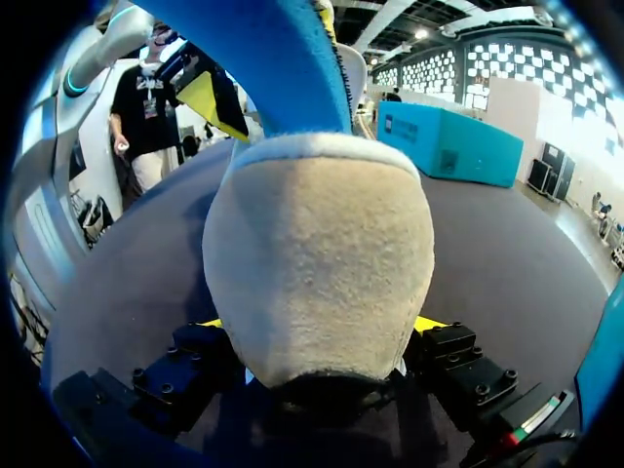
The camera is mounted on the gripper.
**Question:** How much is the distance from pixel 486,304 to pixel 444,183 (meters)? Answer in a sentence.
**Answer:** The vector from pixel 486,304 to pixel 444,183 has a length of 0.276 m.

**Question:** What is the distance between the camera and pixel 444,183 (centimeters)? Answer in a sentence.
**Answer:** The distance between the lens and pixel 444,183 is 33.6 cm.

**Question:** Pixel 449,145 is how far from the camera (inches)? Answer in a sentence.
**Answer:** In camera coordinates, pixel 449,145 has a depth of 12.1 in.

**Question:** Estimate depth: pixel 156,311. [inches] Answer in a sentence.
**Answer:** The camera sees pixel 156,311 at a depth of 4.9 in.

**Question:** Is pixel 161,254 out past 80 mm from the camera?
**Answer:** yes

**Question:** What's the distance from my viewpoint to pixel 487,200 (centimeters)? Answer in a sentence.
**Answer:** From the viewpoint of this photo, pixel 487,200 is 29.3 cm away.

